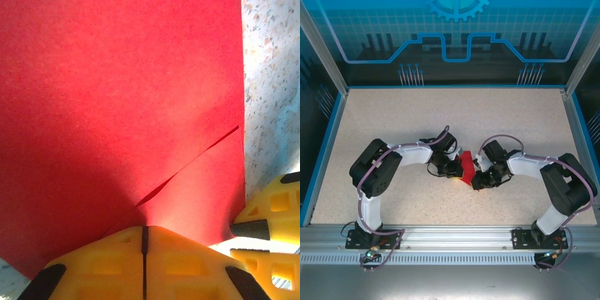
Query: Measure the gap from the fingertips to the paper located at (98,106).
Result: That's about 5.6 centimetres.
